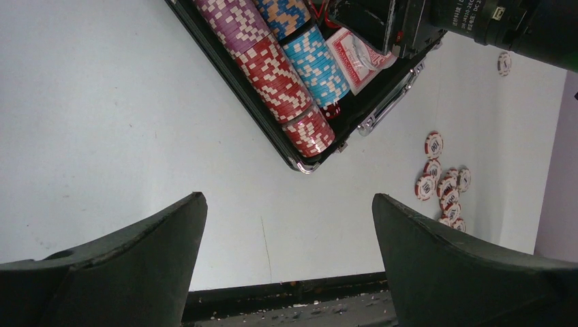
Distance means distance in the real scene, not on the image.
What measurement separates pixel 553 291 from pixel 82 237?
273 mm

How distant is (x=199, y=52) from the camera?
25.3cm

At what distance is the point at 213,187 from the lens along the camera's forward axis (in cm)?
27.3

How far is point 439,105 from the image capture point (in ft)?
1.41

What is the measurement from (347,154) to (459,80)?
9.57 inches

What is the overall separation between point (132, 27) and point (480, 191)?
0.56 meters

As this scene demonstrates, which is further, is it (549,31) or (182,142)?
(182,142)

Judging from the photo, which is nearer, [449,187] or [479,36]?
[479,36]

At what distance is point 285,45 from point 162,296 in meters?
0.22

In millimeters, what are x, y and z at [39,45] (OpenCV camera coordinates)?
(-173, -82, 200)

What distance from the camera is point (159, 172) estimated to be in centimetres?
24.7

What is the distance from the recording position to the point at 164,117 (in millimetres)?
245

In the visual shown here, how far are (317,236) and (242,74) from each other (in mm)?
197

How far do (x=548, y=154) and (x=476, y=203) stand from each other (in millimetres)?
291

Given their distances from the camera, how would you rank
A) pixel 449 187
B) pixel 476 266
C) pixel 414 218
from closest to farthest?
pixel 476 266 → pixel 414 218 → pixel 449 187

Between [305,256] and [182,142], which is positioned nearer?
[182,142]

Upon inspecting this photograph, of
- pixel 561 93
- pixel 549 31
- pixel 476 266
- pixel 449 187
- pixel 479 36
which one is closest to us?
pixel 476 266

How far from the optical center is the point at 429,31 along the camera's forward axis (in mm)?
211

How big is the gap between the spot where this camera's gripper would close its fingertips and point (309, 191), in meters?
0.18

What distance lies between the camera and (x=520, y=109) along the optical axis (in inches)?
21.87

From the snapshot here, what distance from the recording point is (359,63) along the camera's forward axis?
312mm

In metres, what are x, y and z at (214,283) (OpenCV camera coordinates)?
(-0.074, 0.116, 0.283)

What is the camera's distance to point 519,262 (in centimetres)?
6.1

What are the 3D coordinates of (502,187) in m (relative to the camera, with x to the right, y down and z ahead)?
(0.404, 0.045, 0.554)

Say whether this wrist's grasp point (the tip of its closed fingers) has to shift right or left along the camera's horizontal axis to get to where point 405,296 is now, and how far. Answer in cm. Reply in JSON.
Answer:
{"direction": "right", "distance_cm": 4.4}

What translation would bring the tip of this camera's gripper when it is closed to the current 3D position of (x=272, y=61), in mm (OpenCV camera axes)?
(-12, -101, 87)

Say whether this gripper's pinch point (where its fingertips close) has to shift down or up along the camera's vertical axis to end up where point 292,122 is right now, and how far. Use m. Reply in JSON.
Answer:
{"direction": "up", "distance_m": 0.055}
